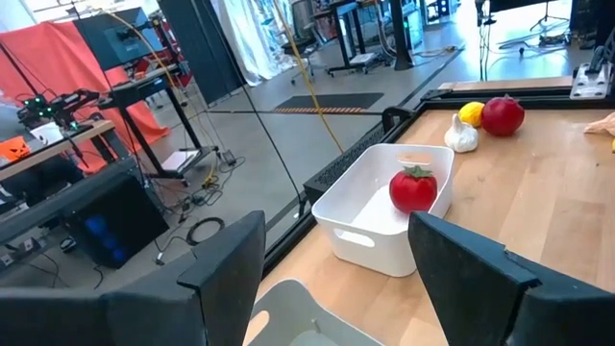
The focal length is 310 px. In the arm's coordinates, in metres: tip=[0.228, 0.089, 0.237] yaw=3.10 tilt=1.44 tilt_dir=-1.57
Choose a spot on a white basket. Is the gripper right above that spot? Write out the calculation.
White basket: at (359, 217)
Going straight down, the gripper lands: below the picture
Gap right in the picture ≈ 0.003 m
Gap up in the picture ≈ 0.324 m
Picture right, in the arm's axes = (cos(yaw), sin(yaw)) = (cos(3.10), sin(3.10)) = (-0.999, 0.042)
Picture up, in the arm's axes = (-sin(yaw), cos(yaw)) = (-0.042, -0.999)
Move = gap right * picture right + gap up * picture up = 0.003 * (-0.999, 0.042) + 0.324 * (-0.042, -0.999) = (-0.017, -0.324) m
New position = tip + move = (0.228, 0.089) + (-0.017, -0.324) = (0.211, -0.235) m
Length of the move = sqrt((-0.017)^2 + (-0.324)^2) = 0.324 m
Lined up (within 0.02 m)? 0.324 >= 0.02, so no
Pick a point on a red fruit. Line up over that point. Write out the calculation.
Red fruit: at (413, 185)
Going straight down, the gripper lands: below the picture
Gap right in the picture ≈ 0.082 m
Gap up in the picture ≈ 0.266 m
Picture right, in the arm's axes = (cos(yaw), sin(yaw)) = (cos(3.10), sin(3.10)) = (-0.999, 0.042)
Picture up, in the arm's axes = (-sin(yaw), cos(yaw)) = (-0.042, -0.999)
Move = gap right * picture right + gap up * picture up = 0.082 * (-0.999, 0.042) + 0.266 * (-0.042, -0.999) = (-0.093, -0.262) m
New position = tip + move = (0.228, 0.089) + (-0.093, -0.262) = (0.135, -0.173) m
Length of the move = sqrt((-0.093)^2 + (-0.262)^2) = 0.278 m
Lined up before moving (within 0.02 m)? 0.278 >= 0.02, so no
